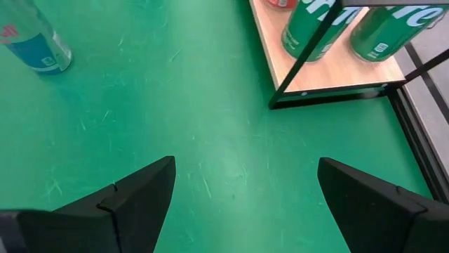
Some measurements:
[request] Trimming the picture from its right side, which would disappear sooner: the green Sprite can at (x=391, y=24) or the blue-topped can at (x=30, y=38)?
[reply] The green Sprite can
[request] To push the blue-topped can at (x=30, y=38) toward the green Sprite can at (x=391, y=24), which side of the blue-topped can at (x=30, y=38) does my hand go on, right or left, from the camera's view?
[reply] Left
